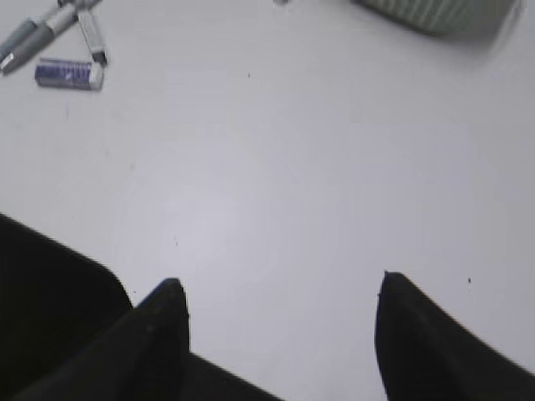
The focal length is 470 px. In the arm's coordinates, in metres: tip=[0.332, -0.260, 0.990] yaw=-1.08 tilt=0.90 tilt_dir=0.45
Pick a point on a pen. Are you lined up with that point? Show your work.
Pen: pixel (25, 29)
Where the gripper would land if lowered vertically: (265, 398)
Error right in the picture ≈ -0.200 m
Error up in the picture ≈ 0.287 m
Picture right, in the arm's axes = (cos(yaw), sin(yaw)) = (cos(-1.08), sin(-1.08)) = (0.471, -0.882)
Picture up, in the arm's axes = (-sin(yaw), cos(yaw)) = (0.882, 0.471)
Move = error right * picture right + error up * picture up = -0.200 * (0.471, -0.882) + 0.287 * (0.882, 0.471) = (0.159, 0.312) m
Goal = tip + move = (0.332, -0.260) + (0.159, 0.312) = (0.491, 0.052) m
Distance to move = sqrt(0.159^2 + 0.312^2) = 0.350 m
Lined up (within 0.02 m)? 0.350 >= 0.02, so no
